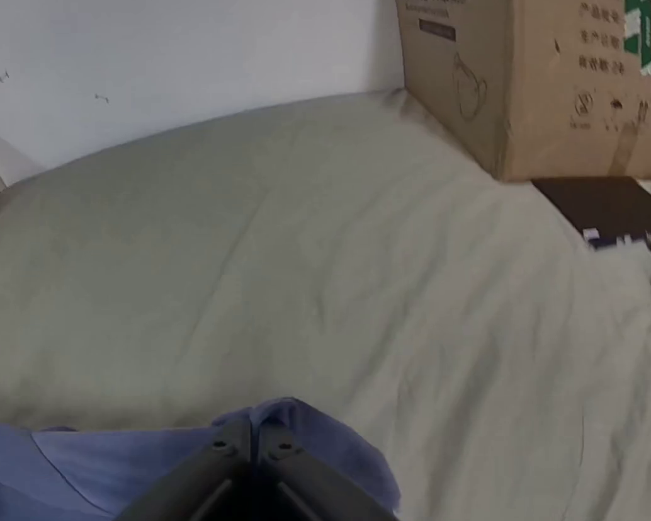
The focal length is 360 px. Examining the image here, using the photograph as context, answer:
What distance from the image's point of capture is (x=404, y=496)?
23.3 cm

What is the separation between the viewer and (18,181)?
1.016 m

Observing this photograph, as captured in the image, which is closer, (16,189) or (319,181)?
(319,181)

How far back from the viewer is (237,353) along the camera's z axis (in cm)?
34.6

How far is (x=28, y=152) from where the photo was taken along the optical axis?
37.67 inches

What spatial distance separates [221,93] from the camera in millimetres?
971

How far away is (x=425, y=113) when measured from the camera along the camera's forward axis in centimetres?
81.5

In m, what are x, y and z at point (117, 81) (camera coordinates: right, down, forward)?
(-0.611, -0.568, 0.886)

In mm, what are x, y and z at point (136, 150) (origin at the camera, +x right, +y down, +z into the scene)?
(-520, -320, 885)

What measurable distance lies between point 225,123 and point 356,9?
0.501 meters

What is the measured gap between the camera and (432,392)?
0.299 meters

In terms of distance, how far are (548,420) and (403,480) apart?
14.1 cm

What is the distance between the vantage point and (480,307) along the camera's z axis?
365mm

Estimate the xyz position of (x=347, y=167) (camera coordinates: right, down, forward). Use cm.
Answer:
(4.2, -16.3, 62.3)

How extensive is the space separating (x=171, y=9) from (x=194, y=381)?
0.993 m

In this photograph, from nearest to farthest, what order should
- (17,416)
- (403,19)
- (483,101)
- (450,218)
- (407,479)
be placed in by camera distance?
(407,479) < (17,416) < (450,218) < (483,101) < (403,19)

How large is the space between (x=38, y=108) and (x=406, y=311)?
128.5cm

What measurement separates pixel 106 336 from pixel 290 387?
24.6cm

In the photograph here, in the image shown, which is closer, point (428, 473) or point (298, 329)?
point (428, 473)

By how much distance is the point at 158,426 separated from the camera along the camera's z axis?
0.941ft

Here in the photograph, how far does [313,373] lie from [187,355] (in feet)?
0.449

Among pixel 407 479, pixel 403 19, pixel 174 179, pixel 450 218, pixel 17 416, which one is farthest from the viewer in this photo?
pixel 403 19

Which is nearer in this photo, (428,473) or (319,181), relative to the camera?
(428,473)
